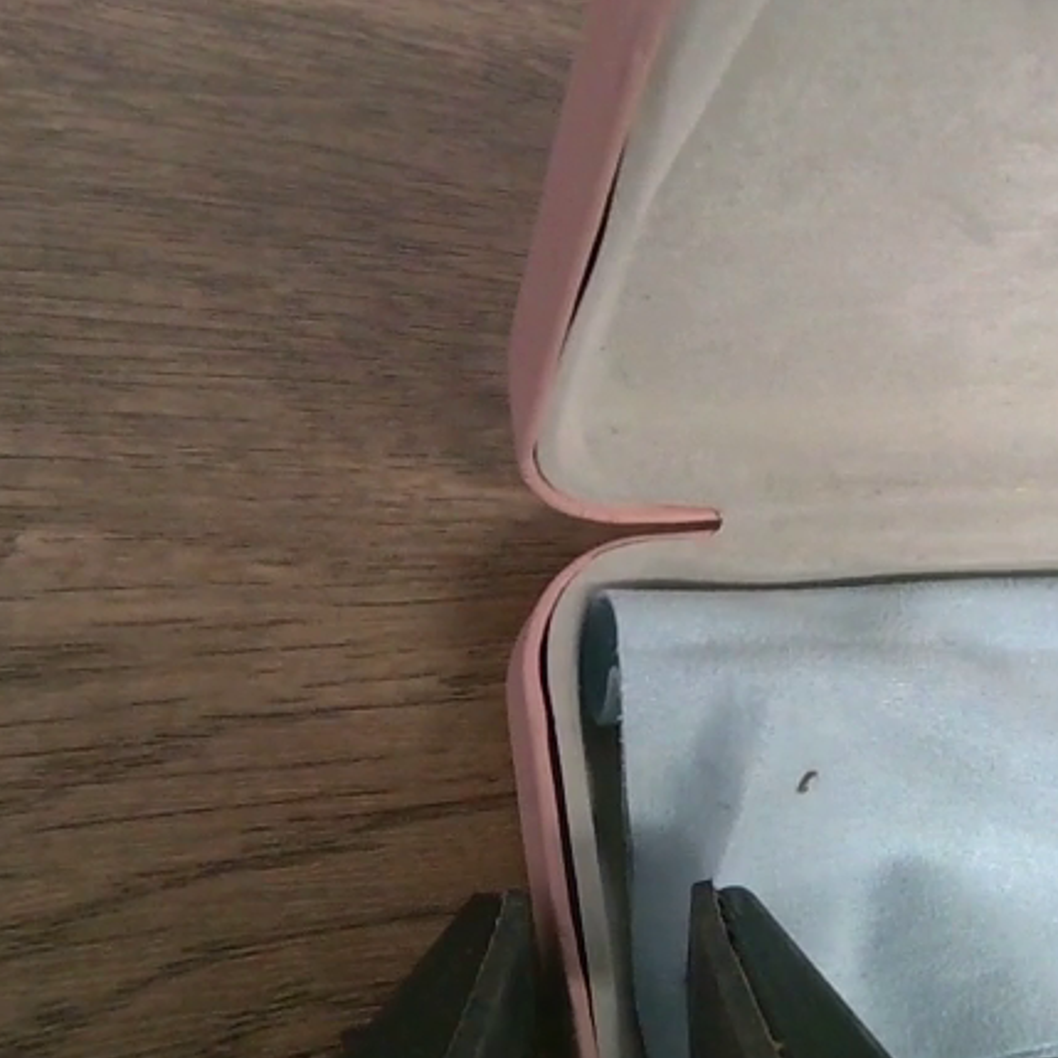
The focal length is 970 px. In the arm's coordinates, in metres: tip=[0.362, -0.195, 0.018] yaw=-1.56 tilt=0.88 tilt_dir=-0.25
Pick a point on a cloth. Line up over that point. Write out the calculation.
Cloth: at (992, 785)
Going straight down, the gripper lands at: (613, 947)
Error right in the image ≈ 0.044 m
Error up in the image ≈ 0.018 m
Image right, in the arm's axes = (cos(yaw), sin(yaw)) = (cos(-1.56), sin(-1.56)) = (0.011, -1.000)
Image up, in the arm's axes = (-sin(yaw), cos(yaw)) = (1.000, 0.011)
Move = error right × image right + error up × image up = 0.044 × (0.011, -1.000) + 0.018 × (1.000, 0.011) = (0.018, -0.044) m
Target = tip + move = (0.362, -0.195) + (0.018, -0.044) = (0.380, -0.239) m
Length of the move = √(0.018² + (-0.044)²) = 0.048 m
Lined up before moving (within 0.02 m)? 0.048 ≥ 0.02, so no
